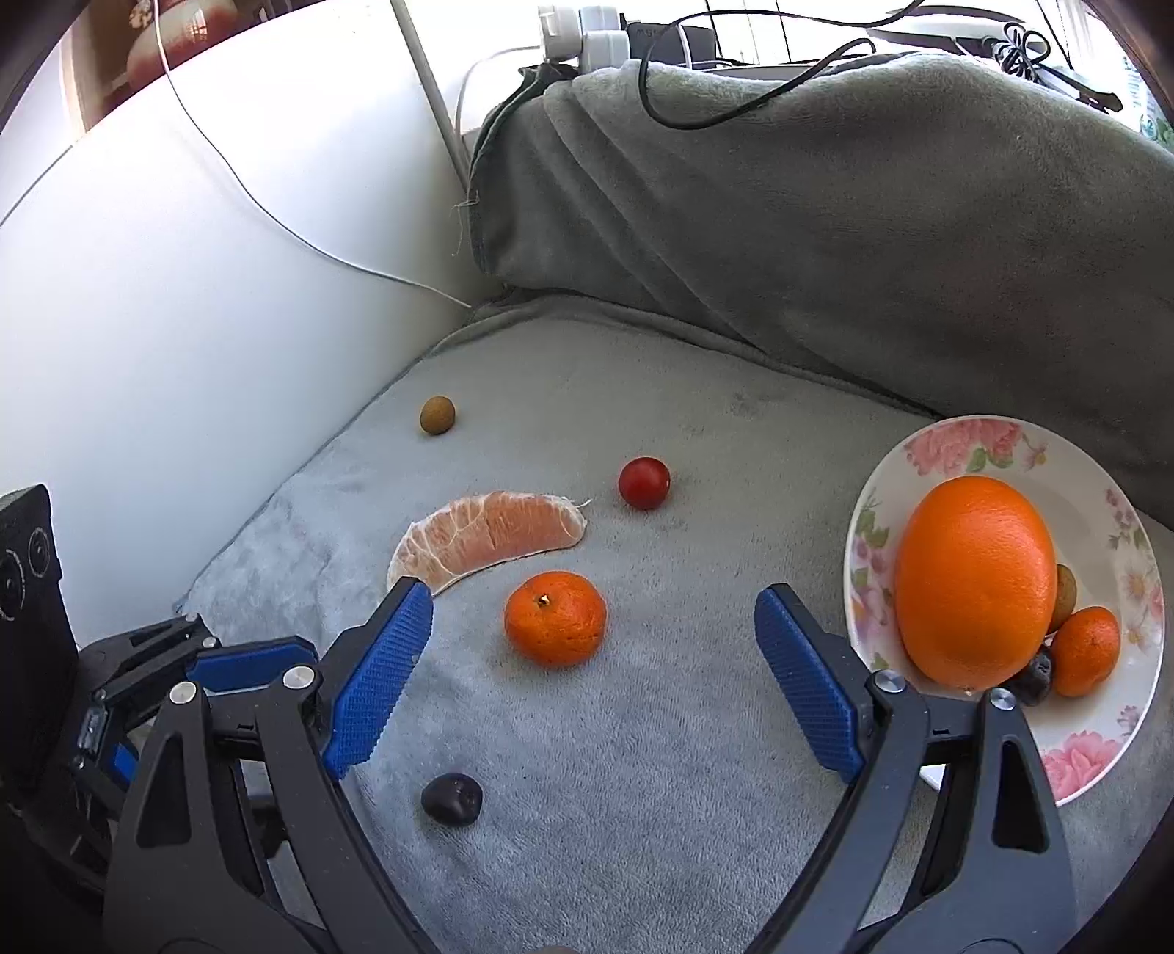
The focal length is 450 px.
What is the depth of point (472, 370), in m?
0.361
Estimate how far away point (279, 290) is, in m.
0.287
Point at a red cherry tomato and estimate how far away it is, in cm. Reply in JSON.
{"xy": [646, 478], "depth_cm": 21.2}
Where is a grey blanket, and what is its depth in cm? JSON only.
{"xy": [935, 230], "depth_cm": 13.3}
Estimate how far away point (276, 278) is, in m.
0.281
